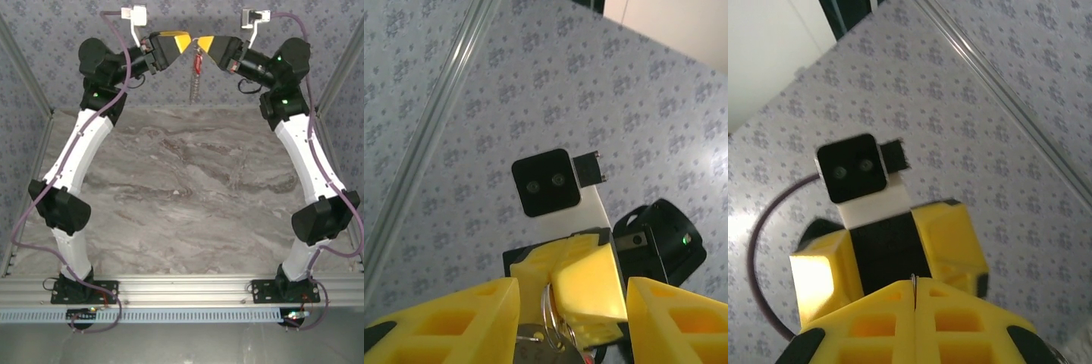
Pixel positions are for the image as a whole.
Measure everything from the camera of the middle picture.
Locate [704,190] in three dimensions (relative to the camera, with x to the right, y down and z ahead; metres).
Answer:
(0.369, 0.020, 0.666)

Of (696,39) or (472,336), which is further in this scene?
(696,39)

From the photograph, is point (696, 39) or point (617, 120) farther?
point (696, 39)

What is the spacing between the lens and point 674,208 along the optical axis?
0.25 m

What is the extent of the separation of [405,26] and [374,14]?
70 mm

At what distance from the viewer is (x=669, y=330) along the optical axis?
0.06 m

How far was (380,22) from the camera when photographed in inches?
18.58

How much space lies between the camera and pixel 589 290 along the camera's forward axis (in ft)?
0.39

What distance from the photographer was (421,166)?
0.73 metres

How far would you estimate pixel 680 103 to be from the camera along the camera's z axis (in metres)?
0.66

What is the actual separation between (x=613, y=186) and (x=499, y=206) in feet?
0.90

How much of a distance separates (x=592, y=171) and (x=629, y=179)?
0.51 metres

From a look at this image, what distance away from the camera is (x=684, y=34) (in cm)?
248.5

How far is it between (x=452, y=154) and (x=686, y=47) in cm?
269.1

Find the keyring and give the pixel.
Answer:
(548, 314)

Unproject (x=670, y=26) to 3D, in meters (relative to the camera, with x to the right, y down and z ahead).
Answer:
(1.073, -1.344, 2.481)

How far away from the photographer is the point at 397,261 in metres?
0.76
